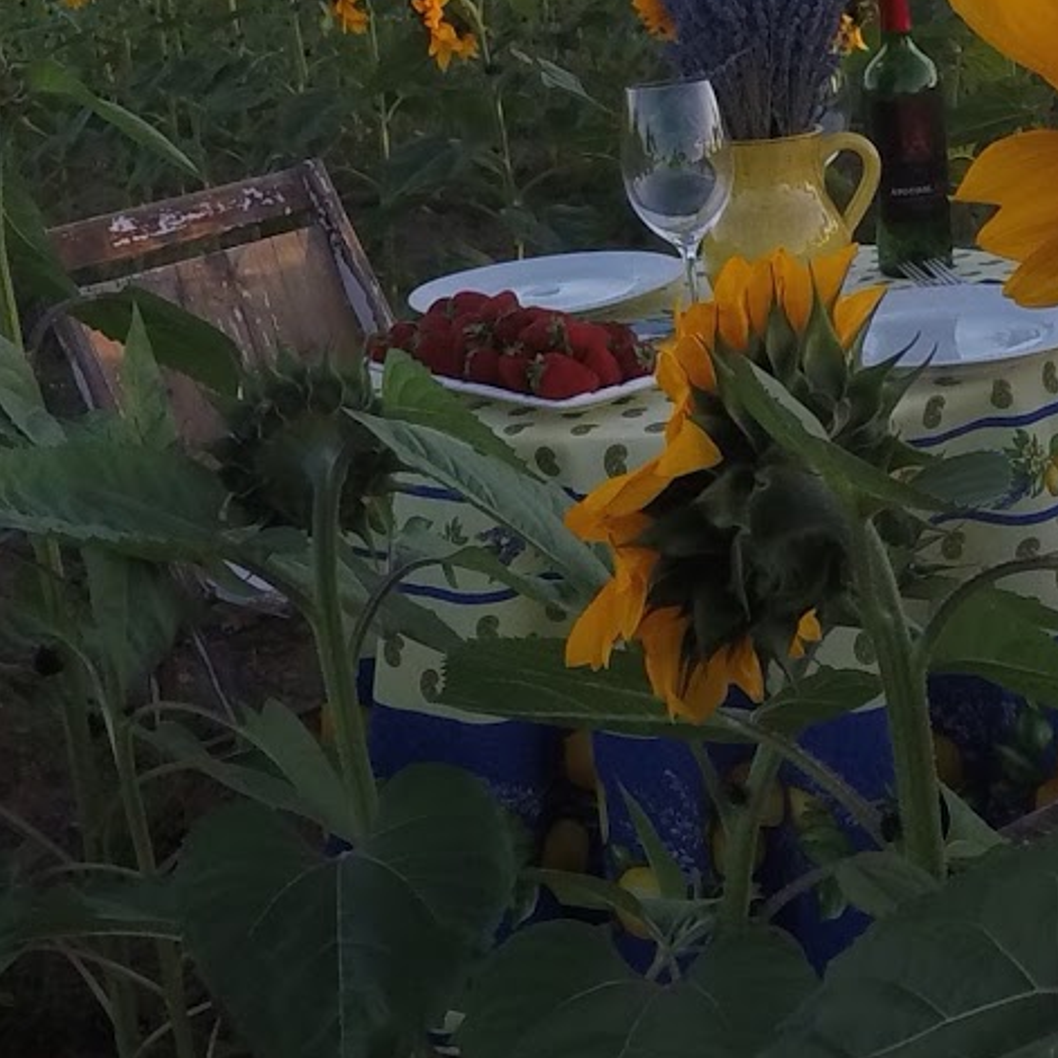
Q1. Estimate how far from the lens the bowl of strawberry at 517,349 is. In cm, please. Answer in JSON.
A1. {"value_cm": 278.4}

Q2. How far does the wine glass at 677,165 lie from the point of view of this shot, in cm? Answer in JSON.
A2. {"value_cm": 288.3}

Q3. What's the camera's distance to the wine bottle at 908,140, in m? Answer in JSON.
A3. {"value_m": 3.281}

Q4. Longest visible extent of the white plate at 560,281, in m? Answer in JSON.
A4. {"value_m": 0.267}

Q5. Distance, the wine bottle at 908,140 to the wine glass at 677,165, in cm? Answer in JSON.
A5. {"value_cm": 45.3}

